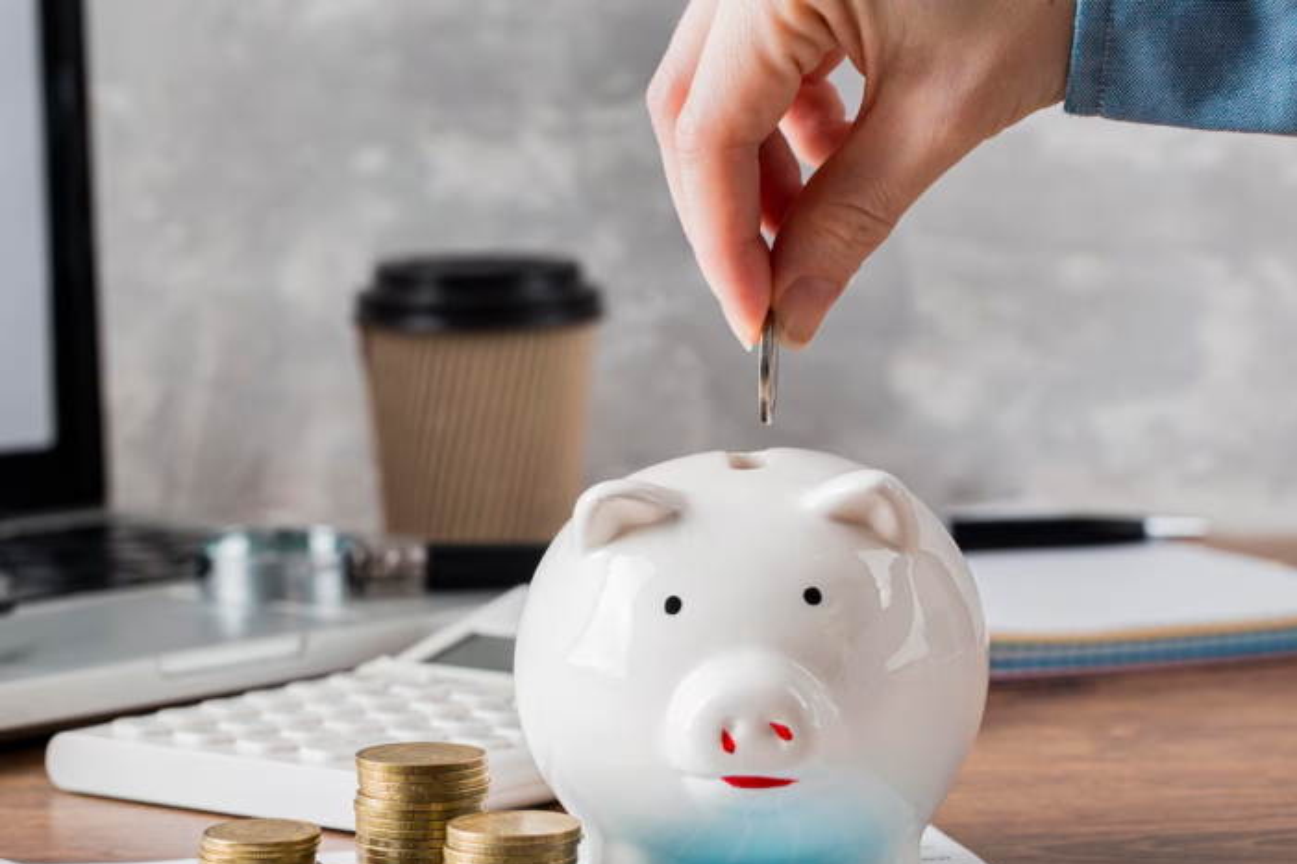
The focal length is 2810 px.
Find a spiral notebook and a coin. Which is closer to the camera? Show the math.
Spiral notebook: at (1173, 609), depth ≈ 82.3 cm
Coin: at (515, 827), depth ≈ 54.3 cm
Compare the depths: 54.3 < 82.3
Closer: coin
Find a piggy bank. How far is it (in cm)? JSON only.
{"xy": [752, 679], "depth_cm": 53.9}
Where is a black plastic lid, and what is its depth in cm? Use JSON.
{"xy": [476, 295], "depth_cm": 98.5}
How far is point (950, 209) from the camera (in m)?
1.118
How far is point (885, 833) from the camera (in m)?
0.562
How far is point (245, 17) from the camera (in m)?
1.092
